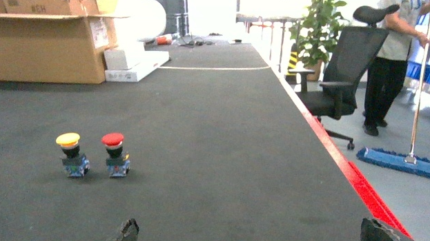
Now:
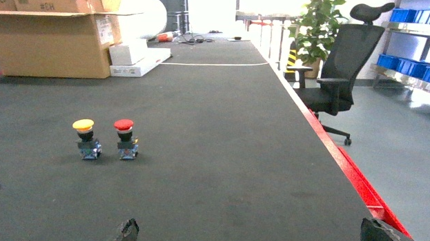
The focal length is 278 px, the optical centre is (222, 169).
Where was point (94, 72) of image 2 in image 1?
[88, 77]
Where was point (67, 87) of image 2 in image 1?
[60, 93]
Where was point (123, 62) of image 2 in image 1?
[119, 66]
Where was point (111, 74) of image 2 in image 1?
[106, 79]
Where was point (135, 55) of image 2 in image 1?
[131, 59]
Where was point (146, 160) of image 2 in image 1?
[138, 178]
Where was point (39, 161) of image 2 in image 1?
[20, 179]
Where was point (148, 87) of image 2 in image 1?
[144, 93]
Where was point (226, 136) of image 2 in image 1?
[226, 149]
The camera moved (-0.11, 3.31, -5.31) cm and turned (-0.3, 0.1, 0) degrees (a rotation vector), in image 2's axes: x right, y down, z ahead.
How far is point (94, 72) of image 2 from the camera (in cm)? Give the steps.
In image 1: (88, 77)
Lens distortion: small
Corrected for the turn = (88, 77) rotated by (0.3, -0.1, 0) degrees = (87, 75)
Parallax in x = 87 - 94 = -7 px, too small to triangulate
Depth by eye ~ 115.9 cm
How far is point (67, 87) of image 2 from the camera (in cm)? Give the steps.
In image 1: (60, 93)
Lens distortion: small
Corrected for the turn = (60, 93) rotated by (0.3, -0.1, 0) degrees = (59, 91)
Parallax in x = 59 - 67 = -8 px, too small to triangulate
Depth by eye ~ 106.7 cm
